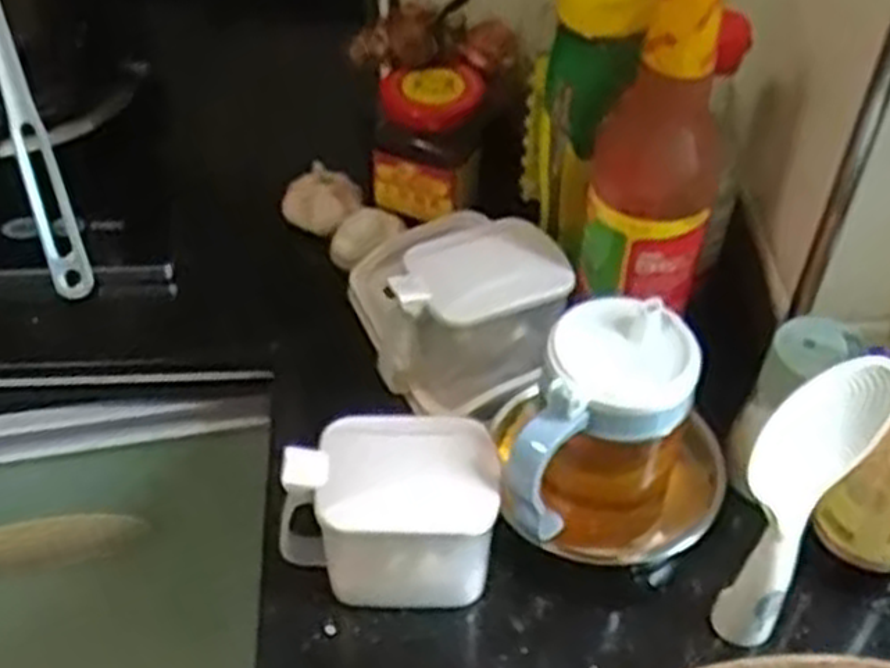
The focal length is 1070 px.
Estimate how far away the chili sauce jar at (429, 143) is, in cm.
75.0
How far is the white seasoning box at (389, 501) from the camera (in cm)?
56.8
